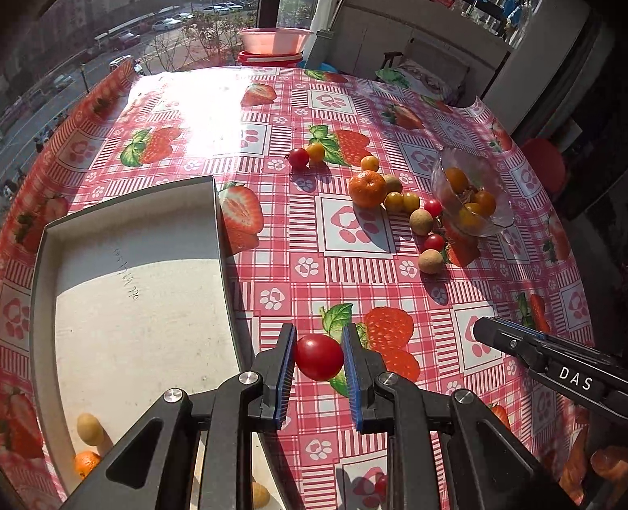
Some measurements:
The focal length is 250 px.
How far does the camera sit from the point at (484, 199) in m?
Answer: 0.260
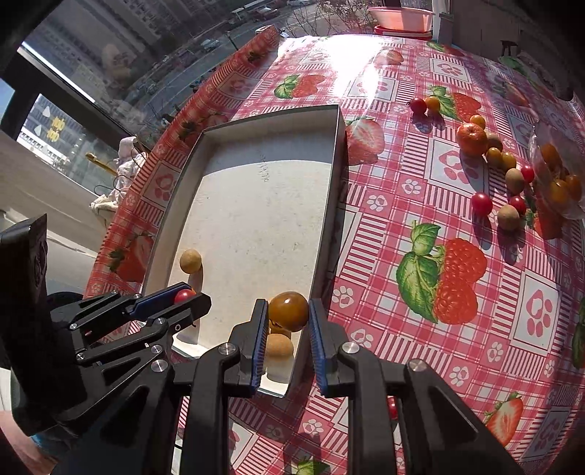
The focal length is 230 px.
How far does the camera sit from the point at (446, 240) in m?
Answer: 0.163
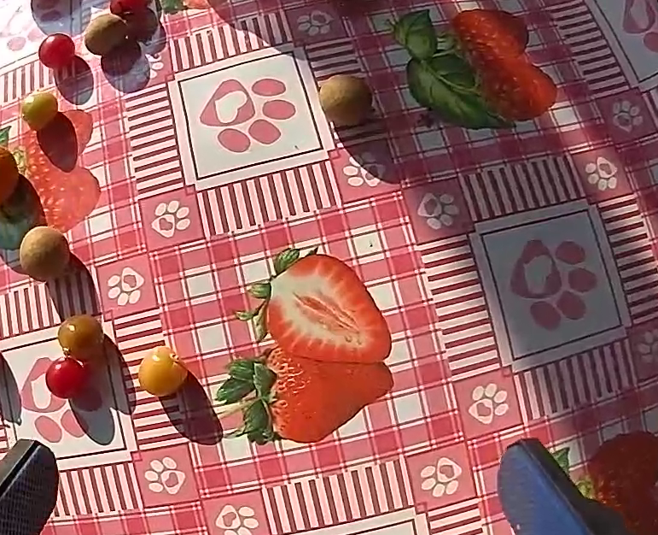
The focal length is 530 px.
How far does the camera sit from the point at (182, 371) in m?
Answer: 0.224
